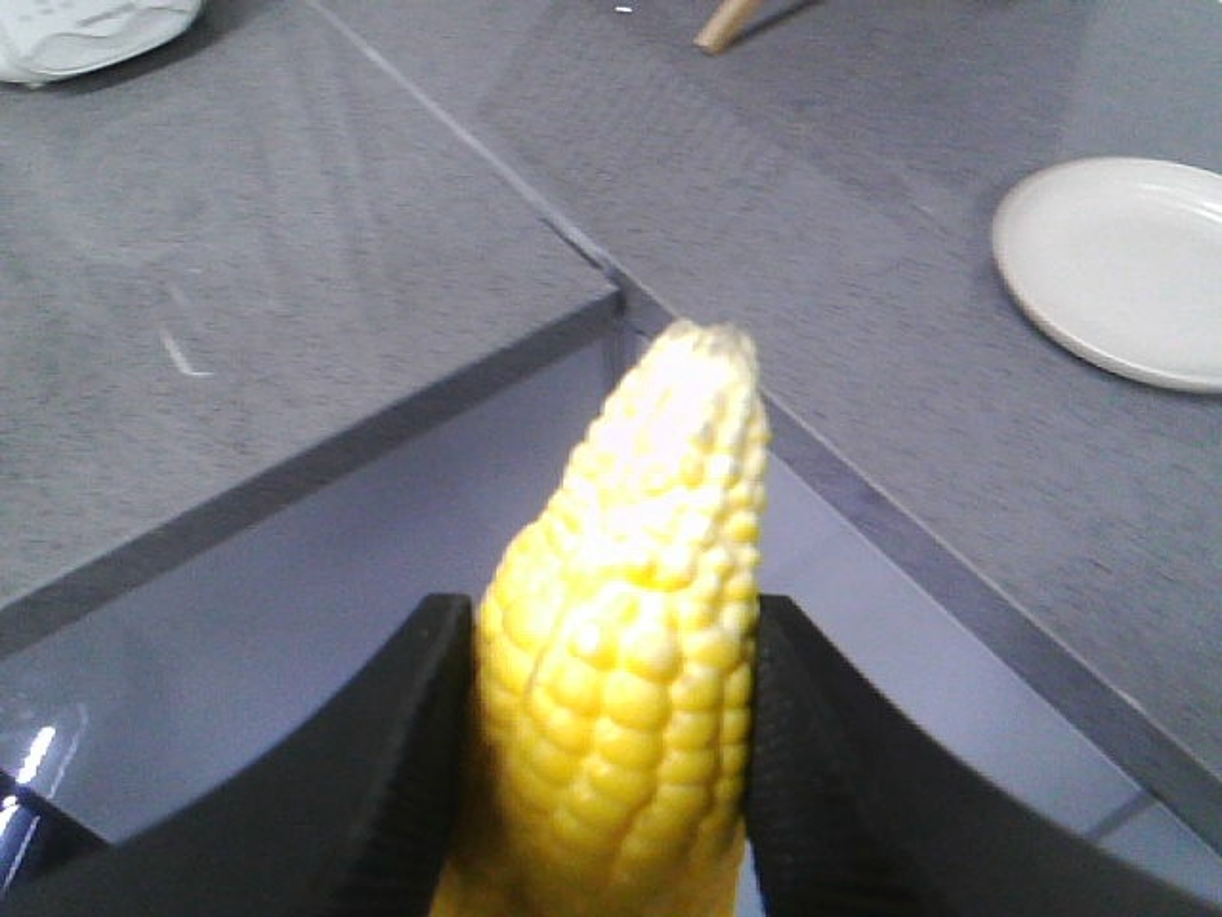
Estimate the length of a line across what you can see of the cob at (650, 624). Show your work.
Actual span ≈ 3.2 cm
Opposite edges: (478, 614), (752, 630)
Span in the image = sqrt((752 - 478)^2 + (630 - 614)^2) = 274 px
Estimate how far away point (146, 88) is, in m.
0.812
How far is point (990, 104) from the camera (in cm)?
74.3
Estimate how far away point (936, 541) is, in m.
0.521
